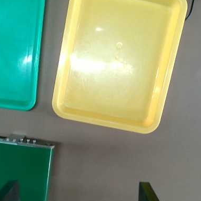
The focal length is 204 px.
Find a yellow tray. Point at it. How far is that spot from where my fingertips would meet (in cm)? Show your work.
Where the fingertips would meet: pixel (81, 186), depth ≈ 16.4 cm
Yellow tray: pixel (164, 91), depth ≈ 48.4 cm
Ahead = object depth - fingertip depth = 48.4 - 16.4 = 32.0 cm
Right of the fingertips ≈ 17.7 cm
Down from the fingertips ≈ -11.0 cm
Distance = sqrt(ahead^2 + right^2 + down^2) = sqrt(32.0^2 + 17.7^2 + (-11.0)^2) = 38.2 cm
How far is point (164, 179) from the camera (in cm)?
54.6
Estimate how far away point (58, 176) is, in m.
0.54
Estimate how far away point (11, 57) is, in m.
0.49
